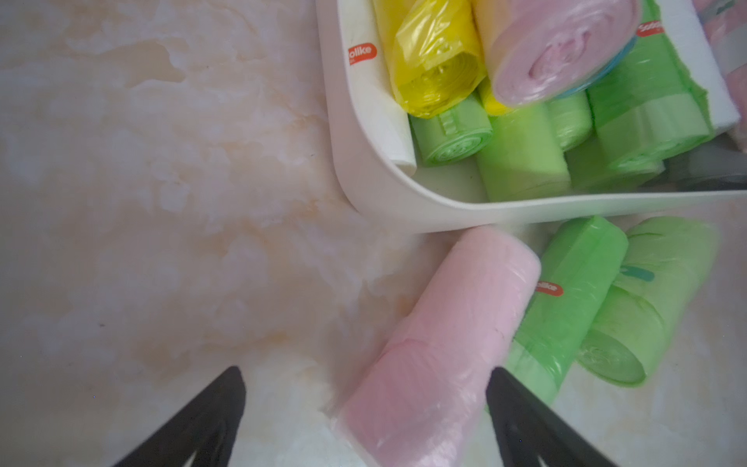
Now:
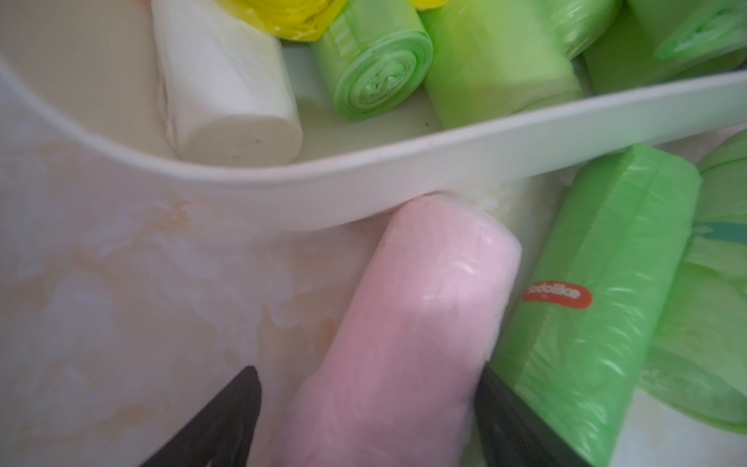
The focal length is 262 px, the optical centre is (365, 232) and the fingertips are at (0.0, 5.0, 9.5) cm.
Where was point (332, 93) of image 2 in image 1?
[429, 151]
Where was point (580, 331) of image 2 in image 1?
[554, 307]
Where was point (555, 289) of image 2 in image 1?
[542, 285]
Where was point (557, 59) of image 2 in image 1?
[560, 162]
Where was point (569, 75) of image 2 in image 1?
[565, 172]
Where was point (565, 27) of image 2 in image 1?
[561, 138]
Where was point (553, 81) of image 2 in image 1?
[557, 174]
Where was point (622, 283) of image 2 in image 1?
[579, 286]
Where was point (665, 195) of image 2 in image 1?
[608, 245]
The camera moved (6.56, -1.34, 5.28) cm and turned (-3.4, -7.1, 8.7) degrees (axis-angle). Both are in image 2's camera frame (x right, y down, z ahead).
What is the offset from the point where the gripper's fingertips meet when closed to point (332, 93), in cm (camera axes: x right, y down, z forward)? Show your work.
Match in image 1: (429, 151)
Lens distortion: small
Without the rotation = (429, 151) rotated by (3.4, 7.1, -8.7) degrees = (451, 118)
Disparity in x = 451 - 332 = 119 px
Pixels from centre = 451 - 365 = 86 px
Depth = (focal length * move right - pixels from centre * move ahead) / disparity = (262 * 6.56 - 86 * 5.28) / 119 = (1718.72 - 454.08) / 119 = 1264.64 / 119 = 10.6 cm
Right of the camera ≈ -1.4 cm
Down from the camera ≈ -5.3 cm
Offset = (right, down, depth) - fingertips = (-1.4, -5.3, 10.6) - (0.0, 5.0, 9.5) = (-1.4, -10.3, 1.1) cm
Between the fingers? no
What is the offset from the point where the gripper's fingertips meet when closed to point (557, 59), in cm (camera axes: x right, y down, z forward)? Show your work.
Match in image 1: (560, 162)
Lens distortion: small
Without the rotation = (560, 162) rotated by (3.4, 7.1, -8.7) degrees = (605, 101)
Disparity in x = 605 - 557 = 48 px
Pixels from centre = 605 - 365 = 240 px
Depth = (focal length * move right - pixels from centre * move ahead) / disparity = (262 * 6.56 - 240 * 5.28) / 48 = (1718.72 - 1267.2) / 48 = 451.52 / 48 = 9.4 cm
Right of the camera ≈ 6.9 cm
Down from the camera ≈ -5.8 cm
Offset = (right, down, depth) - fingertips = (6.9, -5.8, 9.4) - (0.0, 5.0, 9.5) = (6.9, -10.8, -0.1) cm
Between the fingers? no
